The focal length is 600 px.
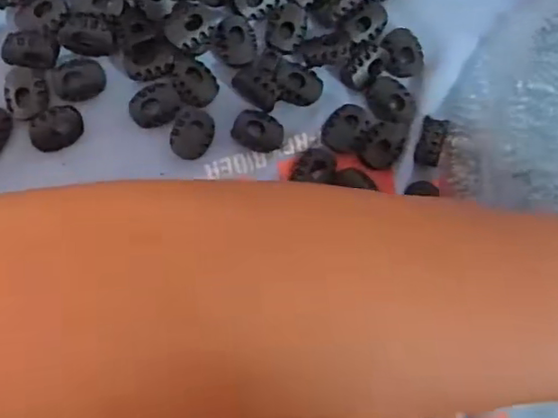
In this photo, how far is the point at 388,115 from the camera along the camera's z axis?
0.27m

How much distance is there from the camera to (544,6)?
269 millimetres

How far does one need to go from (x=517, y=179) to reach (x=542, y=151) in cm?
1.8

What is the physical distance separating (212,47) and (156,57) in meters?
0.03

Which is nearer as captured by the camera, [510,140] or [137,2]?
[137,2]

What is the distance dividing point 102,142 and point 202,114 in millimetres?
45

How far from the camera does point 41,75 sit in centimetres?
24.0

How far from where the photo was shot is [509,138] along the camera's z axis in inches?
10.56

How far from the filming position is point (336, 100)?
264mm

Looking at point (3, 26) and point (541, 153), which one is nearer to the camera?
point (3, 26)

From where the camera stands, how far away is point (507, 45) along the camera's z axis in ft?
0.89

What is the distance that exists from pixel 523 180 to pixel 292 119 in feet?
0.35

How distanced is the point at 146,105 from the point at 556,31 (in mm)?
187

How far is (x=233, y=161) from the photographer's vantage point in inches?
10.21

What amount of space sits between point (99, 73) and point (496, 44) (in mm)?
179

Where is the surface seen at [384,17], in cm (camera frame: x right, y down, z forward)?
(4.7, -8.7, 26.2)

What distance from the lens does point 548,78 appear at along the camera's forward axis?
26.8 cm

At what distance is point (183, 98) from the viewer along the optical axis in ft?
0.81

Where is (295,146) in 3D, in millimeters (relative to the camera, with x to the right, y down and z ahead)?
(7, -28, 260)

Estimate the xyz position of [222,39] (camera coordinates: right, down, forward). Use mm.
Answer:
(-25, -75, 254)
